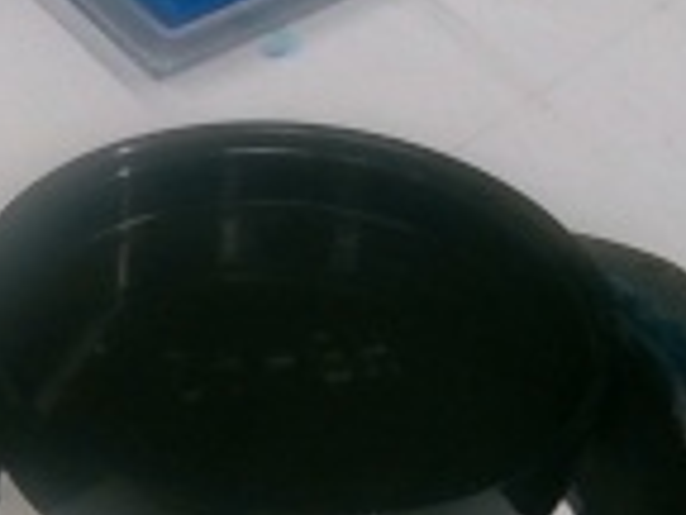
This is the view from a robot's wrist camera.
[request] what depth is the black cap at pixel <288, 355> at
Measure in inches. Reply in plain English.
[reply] The depth of the black cap at pixel <288, 355> is 4.2 inches.
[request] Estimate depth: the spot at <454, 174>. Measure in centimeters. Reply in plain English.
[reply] From where the picture was taken, the spot at <454, 174> is about 12.4 centimeters away.
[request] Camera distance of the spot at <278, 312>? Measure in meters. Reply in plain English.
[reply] The distance between the lens and the spot at <278, 312> is 0.116 meters.
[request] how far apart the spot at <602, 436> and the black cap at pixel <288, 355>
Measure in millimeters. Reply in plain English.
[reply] Taking depth into account, the spot at <602, 436> and the black cap at pixel <288, 355> are 31 millimeters apart.
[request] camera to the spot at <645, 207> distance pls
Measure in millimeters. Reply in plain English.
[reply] From where the picture was taken, the spot at <645, 207> is about 251 millimeters away.
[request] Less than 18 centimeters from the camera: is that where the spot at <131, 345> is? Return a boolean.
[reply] True
